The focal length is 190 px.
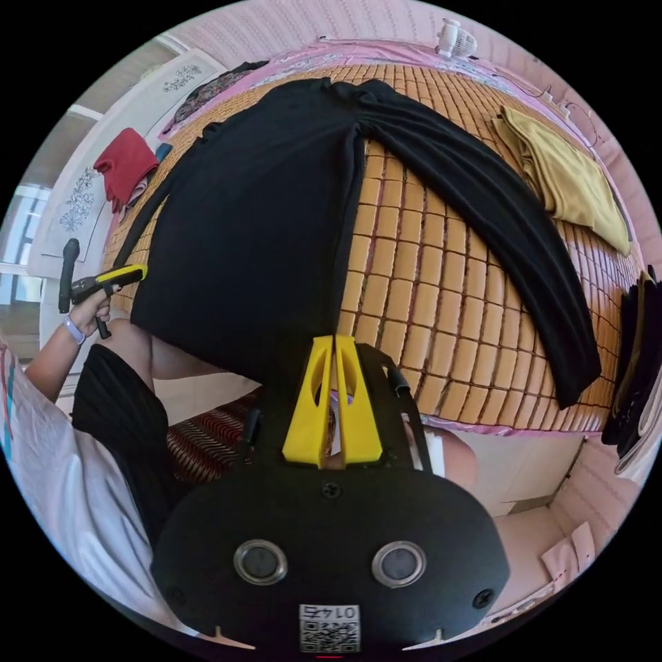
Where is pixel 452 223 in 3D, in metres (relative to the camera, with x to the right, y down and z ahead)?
(0.123, -0.116, 0.153)

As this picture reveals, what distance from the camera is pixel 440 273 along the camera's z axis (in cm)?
15.9

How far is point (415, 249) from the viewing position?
0.164 meters

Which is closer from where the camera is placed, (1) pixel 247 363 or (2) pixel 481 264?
(2) pixel 481 264

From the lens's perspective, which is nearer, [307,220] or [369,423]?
[369,423]

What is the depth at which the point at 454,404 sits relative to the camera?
0.156m

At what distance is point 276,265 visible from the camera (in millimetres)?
197

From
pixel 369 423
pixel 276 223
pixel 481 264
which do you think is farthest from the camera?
pixel 276 223

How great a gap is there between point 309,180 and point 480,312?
9.31 inches

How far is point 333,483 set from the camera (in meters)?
0.045

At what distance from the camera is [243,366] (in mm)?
216

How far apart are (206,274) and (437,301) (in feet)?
0.924

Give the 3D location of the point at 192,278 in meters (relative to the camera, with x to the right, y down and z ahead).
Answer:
(-0.204, -0.085, 0.232)

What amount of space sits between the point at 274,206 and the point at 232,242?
7.0 cm

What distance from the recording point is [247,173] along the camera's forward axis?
8.27 inches

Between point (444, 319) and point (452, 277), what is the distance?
42 millimetres

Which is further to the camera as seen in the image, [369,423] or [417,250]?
[417,250]

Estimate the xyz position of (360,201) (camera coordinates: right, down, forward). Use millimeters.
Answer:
(32, -146, 176)

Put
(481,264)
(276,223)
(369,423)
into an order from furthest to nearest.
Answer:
(276,223) > (481,264) > (369,423)

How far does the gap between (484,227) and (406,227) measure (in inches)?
3.28

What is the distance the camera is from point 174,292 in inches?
9.60

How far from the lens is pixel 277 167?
19.8 cm
